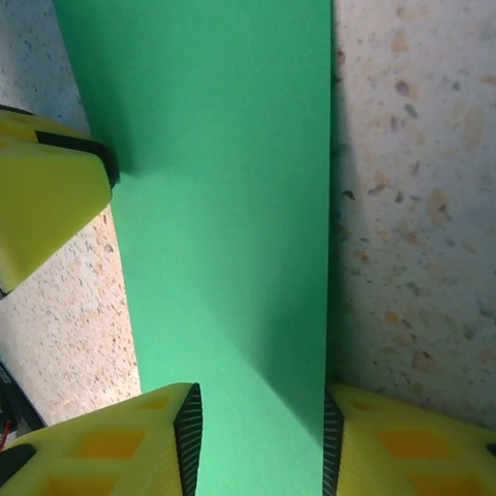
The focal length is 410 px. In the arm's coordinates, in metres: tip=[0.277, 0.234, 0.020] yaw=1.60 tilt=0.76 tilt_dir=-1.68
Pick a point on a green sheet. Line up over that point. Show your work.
Green sheet: pixel (205, 92)
Spot straight below the gripper: (290, 377)
Offset right in the picture ≈ -0.027 m
Offset up in the picture ≈ 0.067 m
Picture right, in the arm's axes = (cos(yaw), sin(yaw)) = (cos(1.60), sin(1.60)) = (-0.029, 1.000)
Picture up, in the arm's axes = (-sin(yaw), cos(yaw)) = (-1.000, -0.029)
Move = offset right × picture right + offset up × picture up = -0.027 × (-0.029, 1.000) + 0.067 × (-1.000, -0.029) = (-0.066, -0.029) m
Target = tip + move = (0.277, 0.234) + (-0.066, -0.029) = (0.211, 0.205) m
Distance to move = √((-0.066)² + (-0.029)²) = 0.072 m
Lined up before moving (within 0.02 m)? 0.072 ≥ 0.02, so no
